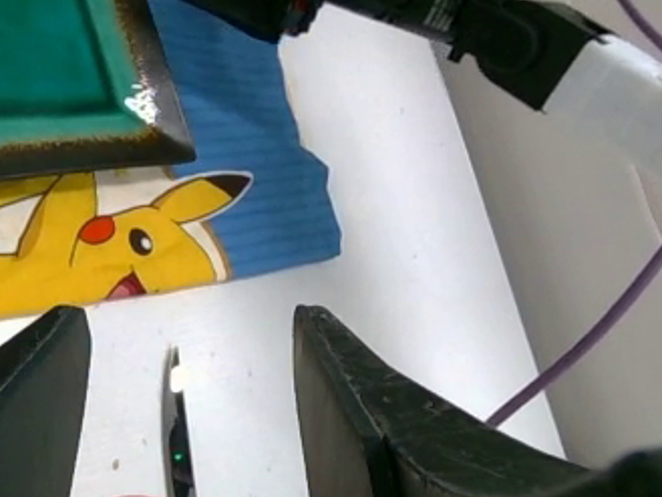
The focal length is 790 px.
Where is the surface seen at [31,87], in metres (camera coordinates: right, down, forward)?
(-0.177, -0.096, 0.445)

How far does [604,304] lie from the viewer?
2.944 feet

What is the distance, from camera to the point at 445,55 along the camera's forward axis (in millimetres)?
978

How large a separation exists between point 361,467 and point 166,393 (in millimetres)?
408

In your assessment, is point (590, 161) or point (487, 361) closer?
point (487, 361)

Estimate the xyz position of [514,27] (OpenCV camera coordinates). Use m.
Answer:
(0.112, -0.137, 0.504)

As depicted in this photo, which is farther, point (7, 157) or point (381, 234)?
point (381, 234)

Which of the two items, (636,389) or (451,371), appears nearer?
(451,371)

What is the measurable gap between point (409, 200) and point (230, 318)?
303 mm

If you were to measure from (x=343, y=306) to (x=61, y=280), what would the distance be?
0.27m

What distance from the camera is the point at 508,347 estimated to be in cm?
85.8

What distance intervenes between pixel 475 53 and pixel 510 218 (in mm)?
451

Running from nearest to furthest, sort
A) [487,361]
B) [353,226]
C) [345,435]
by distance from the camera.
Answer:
[345,435]
[353,226]
[487,361]

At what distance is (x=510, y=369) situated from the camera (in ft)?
2.77

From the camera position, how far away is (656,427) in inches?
34.39

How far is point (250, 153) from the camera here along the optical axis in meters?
0.60

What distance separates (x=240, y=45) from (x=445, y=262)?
1.017ft

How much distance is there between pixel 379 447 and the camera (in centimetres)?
8.2

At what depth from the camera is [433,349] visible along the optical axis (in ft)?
2.42

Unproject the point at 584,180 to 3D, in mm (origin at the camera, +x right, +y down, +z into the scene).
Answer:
(273, -75, 905)

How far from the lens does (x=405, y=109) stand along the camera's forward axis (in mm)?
837

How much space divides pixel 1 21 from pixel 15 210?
118 millimetres

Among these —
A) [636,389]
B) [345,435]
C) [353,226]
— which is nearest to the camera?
[345,435]
